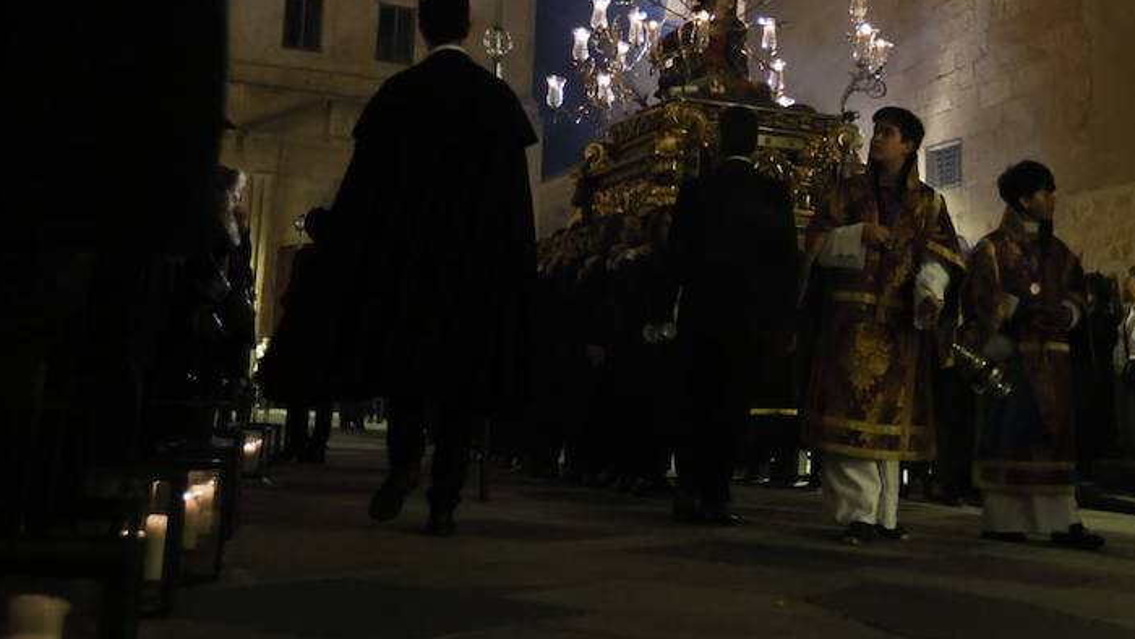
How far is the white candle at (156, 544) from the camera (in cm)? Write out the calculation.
Endpoints: (158, 512), (153, 584)
True size ≈ 15.7 cm
Apparent size = √((158 − 153)² + (584 − 512)²) = 72 px
Focal length ≈ 1400 px
Distance = focal length × true size ÷ apparent size = 1400 × 15.7 ÷ 72 = 305.3 cm
